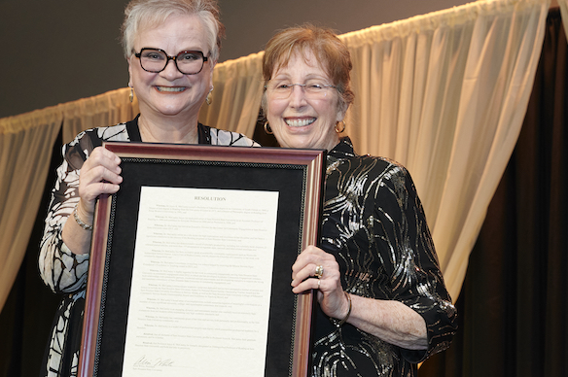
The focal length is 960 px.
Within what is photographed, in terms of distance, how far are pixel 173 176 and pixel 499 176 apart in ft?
7.56

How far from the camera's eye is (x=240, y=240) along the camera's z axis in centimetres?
164

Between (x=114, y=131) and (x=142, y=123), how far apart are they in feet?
0.20

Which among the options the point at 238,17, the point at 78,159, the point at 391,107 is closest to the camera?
the point at 78,159

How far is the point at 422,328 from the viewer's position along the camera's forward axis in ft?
5.60

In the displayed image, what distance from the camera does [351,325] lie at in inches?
67.3

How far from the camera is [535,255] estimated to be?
3799 millimetres

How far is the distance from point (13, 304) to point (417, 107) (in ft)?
10.5

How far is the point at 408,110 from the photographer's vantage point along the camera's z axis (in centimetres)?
410

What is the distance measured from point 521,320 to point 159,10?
7.76 ft

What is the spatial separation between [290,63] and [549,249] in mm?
2108

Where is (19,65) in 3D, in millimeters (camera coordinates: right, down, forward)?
(-1776, -828, 6460)

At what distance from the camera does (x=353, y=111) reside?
4224 mm

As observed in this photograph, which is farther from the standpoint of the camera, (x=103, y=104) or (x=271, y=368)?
(x=103, y=104)

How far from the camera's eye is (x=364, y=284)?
177cm

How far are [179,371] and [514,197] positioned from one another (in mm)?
2633

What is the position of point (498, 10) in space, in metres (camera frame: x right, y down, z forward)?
(0.89, -0.74, 3.94)

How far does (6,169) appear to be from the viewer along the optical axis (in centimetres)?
599

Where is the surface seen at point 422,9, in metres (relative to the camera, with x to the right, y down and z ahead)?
(0.66, -0.85, 4.52)

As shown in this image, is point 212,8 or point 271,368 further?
point 212,8

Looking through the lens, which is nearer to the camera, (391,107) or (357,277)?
(357,277)

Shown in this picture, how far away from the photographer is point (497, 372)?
12.4 feet

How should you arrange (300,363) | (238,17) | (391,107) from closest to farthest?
(300,363), (391,107), (238,17)
